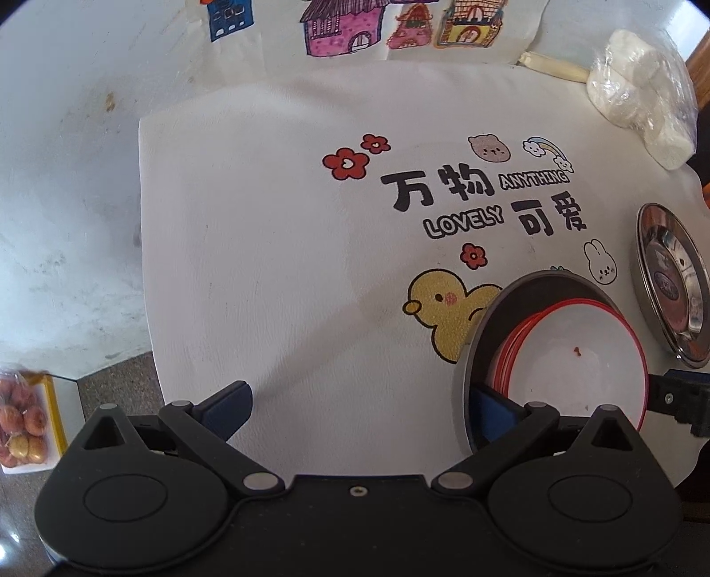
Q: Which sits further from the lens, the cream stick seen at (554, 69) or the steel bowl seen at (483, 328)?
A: the cream stick
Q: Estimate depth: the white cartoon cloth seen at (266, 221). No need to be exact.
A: 8 inches
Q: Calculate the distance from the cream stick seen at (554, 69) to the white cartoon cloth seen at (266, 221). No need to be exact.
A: 16 inches
